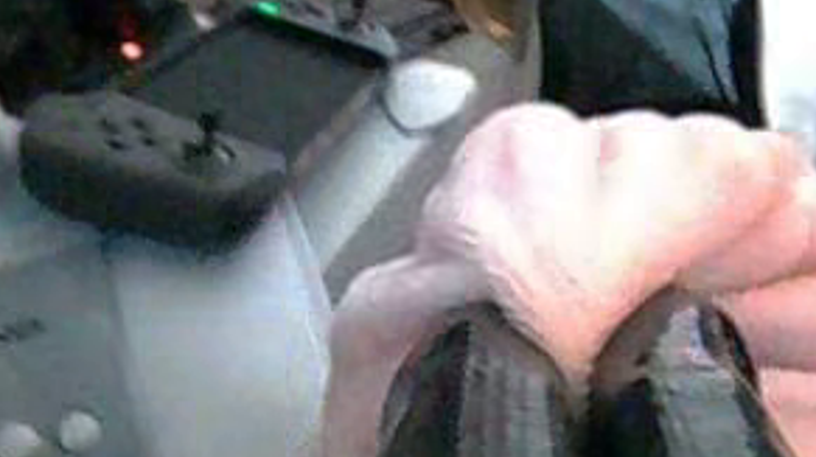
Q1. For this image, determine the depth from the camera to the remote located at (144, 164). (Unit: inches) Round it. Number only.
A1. 16

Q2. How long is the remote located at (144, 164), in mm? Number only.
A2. 94

